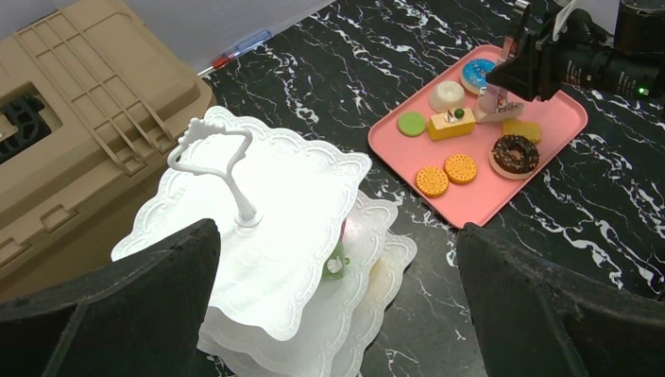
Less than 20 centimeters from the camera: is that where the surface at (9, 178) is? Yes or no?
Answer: no
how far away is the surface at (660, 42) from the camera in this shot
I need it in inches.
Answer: 14.8 inches
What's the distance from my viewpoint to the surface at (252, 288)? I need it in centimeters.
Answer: 28.3 centimeters
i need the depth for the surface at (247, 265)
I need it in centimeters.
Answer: 29.3 centimeters
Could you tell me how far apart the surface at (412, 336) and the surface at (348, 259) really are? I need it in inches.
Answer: 6.9 inches
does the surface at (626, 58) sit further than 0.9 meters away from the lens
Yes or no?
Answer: no
